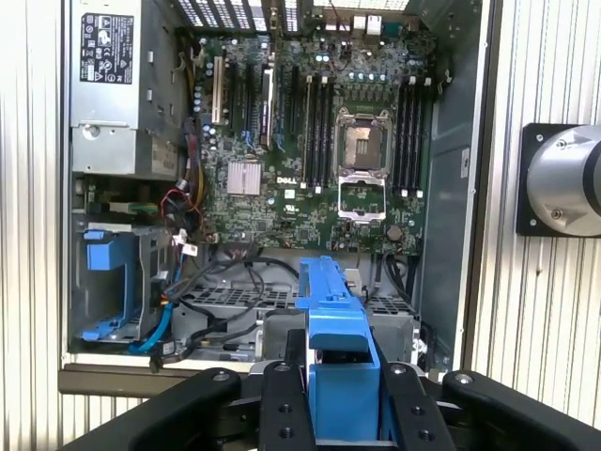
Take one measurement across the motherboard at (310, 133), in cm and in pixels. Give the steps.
Real span ~ 29.1 cm
Opposite edges: (304, 248), (317, 31)
Span in the image = sqrt((317 - 304)**2 + (248 - 31)**2) = 217 px
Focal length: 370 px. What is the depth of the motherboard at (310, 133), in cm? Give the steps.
Depth = focal length * real span / span in the image = 370 * 29.1 / 217 = 49.6 cm
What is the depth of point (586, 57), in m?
0.51
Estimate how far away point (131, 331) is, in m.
0.40
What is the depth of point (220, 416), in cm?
9.4
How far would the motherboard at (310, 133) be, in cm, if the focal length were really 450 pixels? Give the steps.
Depth = focal length * real span / span in the image = 450 * 29.1 / 217 = 60.3 cm
